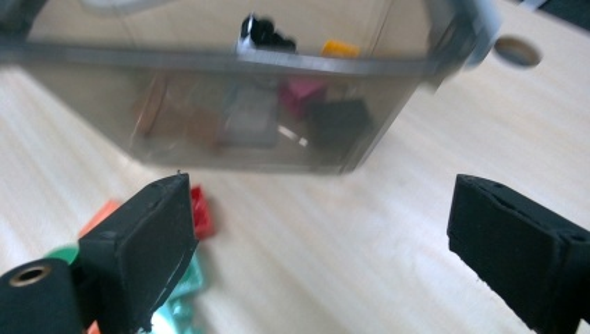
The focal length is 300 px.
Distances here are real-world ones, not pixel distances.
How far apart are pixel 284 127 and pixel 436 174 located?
14.0 cm

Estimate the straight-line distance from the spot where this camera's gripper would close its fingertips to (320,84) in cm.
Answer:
5.1

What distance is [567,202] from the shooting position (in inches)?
9.29

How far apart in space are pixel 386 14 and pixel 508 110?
0.152 m

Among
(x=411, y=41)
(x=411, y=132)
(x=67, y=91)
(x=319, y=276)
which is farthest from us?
(x=411, y=132)

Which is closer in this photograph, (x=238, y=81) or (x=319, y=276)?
(x=238, y=81)

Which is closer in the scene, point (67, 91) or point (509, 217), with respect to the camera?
point (509, 217)

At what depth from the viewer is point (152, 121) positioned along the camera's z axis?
179 millimetres

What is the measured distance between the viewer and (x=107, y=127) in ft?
0.617

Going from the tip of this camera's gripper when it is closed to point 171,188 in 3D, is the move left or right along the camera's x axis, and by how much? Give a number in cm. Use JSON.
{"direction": "left", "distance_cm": 4.2}

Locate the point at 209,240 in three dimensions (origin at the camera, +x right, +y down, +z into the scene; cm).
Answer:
(-6.1, 5.2, 21.5)

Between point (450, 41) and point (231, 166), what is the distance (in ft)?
0.559

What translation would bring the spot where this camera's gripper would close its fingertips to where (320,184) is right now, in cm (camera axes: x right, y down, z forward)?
(1.2, 0.7, 12.6)

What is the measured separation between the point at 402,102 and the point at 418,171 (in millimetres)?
107

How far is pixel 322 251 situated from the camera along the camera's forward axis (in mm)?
214

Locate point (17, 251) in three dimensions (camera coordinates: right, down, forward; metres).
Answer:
(-0.192, 0.059, 0.209)

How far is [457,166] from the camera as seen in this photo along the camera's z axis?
24.9cm

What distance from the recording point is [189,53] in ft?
0.405

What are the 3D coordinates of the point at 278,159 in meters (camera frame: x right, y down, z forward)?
(-0.011, -0.006, 0.226)

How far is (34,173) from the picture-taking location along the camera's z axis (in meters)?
0.238

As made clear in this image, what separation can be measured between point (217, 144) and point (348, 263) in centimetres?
12.2

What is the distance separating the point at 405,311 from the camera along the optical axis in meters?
0.196

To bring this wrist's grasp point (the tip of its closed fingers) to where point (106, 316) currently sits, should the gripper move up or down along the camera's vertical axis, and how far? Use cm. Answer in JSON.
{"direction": "down", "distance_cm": 2.4}

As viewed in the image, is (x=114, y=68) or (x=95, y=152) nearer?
(x=114, y=68)

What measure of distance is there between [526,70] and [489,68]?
3.9 centimetres

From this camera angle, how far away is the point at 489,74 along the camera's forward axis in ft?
0.990

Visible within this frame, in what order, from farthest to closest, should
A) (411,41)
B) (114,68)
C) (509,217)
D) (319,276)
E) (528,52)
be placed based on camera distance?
(528,52) > (319,276) > (411,41) > (114,68) > (509,217)
